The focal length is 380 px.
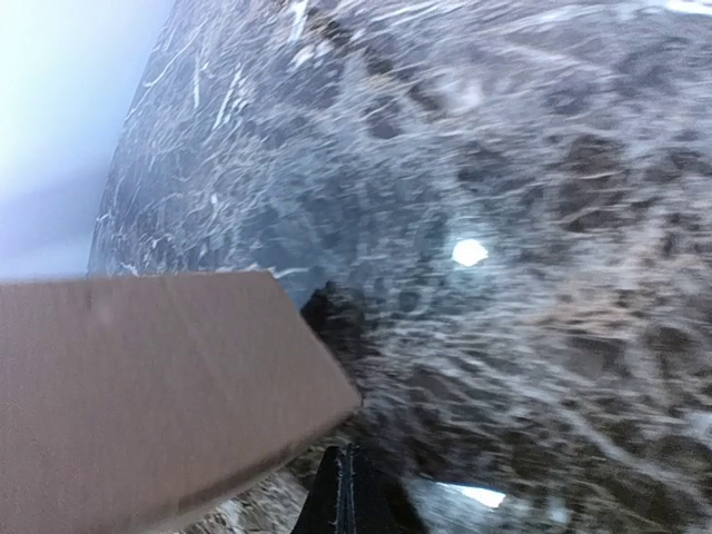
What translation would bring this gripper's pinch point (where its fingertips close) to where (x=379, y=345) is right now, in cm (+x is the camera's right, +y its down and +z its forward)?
(0.9, -3.2, 0.6)

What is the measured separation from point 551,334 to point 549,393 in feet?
0.040

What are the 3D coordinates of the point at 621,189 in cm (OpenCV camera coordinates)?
(5.6, -1.6, 6.2)

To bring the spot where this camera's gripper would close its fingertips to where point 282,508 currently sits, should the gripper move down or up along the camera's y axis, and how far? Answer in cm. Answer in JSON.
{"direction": "down", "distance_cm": 3.3}

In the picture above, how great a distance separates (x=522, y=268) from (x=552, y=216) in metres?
0.013

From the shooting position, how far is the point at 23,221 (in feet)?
1.459

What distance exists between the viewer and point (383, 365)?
0.319 feet

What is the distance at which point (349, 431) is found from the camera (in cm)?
10.1

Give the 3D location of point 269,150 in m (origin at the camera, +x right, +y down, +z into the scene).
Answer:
(-0.032, -0.050, 0.154)

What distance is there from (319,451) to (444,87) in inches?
4.46

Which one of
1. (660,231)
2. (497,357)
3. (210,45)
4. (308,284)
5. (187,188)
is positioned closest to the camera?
(660,231)

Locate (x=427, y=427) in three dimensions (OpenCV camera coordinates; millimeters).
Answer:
(20, 38, 85)

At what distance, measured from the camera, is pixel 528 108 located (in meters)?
0.078

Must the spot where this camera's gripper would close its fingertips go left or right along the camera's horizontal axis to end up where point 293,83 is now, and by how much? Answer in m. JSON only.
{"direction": "left", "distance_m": 0.023}

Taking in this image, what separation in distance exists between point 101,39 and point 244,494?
2.209ft

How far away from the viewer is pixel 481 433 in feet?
0.247

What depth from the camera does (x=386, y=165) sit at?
108 mm

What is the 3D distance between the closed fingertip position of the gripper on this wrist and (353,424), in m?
0.011

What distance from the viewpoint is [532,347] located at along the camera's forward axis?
0.071 m

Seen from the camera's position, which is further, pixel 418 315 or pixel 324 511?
pixel 418 315

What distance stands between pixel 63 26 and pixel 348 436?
70.3 centimetres

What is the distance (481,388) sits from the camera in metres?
0.078

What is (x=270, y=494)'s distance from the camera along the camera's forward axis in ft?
0.396

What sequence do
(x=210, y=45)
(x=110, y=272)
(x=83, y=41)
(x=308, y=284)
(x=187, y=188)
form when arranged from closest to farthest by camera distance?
(x=308, y=284), (x=187, y=188), (x=210, y=45), (x=110, y=272), (x=83, y=41)

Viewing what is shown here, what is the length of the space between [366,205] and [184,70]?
29.0 centimetres

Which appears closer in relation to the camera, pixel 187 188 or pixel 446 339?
pixel 446 339

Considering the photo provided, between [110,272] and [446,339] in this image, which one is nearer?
[446,339]
